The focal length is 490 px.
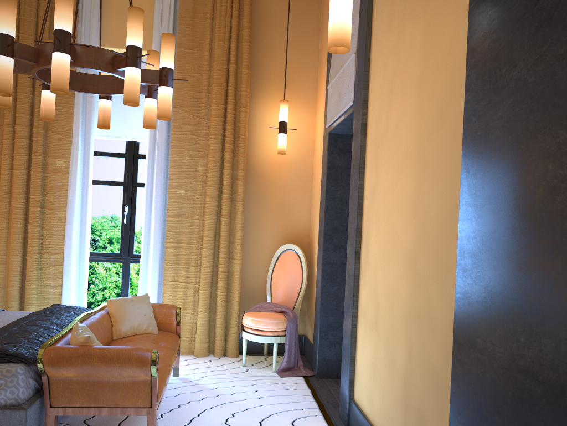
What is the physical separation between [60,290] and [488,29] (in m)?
4.45

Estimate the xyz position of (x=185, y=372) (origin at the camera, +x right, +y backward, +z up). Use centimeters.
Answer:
(-85, -425, -129)

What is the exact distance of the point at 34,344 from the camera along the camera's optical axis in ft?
9.15

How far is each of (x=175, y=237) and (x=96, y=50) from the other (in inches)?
91.4

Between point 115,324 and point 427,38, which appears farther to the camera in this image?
point 115,324

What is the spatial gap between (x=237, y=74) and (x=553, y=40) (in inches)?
162

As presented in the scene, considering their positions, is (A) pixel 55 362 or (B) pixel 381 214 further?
(B) pixel 381 214

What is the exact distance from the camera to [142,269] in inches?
190

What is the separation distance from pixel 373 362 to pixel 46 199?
3467 mm

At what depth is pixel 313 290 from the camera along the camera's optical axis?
4.83 m

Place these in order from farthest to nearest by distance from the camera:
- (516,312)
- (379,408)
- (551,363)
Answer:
1. (379,408)
2. (516,312)
3. (551,363)

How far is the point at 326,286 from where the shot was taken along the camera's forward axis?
4.33 meters

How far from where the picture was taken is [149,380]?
2684mm

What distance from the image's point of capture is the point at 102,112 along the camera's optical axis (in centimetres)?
347

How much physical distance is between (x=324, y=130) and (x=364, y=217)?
1.54m

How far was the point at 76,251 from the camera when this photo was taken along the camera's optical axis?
186 inches

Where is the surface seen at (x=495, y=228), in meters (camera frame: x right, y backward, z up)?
(0.54, -1.26, -0.01)

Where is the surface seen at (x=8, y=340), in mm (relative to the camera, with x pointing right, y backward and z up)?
(-1543, -2755, -658)

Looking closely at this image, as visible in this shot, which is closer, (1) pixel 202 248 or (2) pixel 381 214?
(2) pixel 381 214

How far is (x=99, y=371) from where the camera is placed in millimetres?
2609

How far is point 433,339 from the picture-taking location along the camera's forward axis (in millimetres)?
2101

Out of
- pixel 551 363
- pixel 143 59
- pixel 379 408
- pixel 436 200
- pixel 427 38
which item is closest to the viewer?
pixel 551 363

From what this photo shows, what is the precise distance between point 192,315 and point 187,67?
8.00 feet
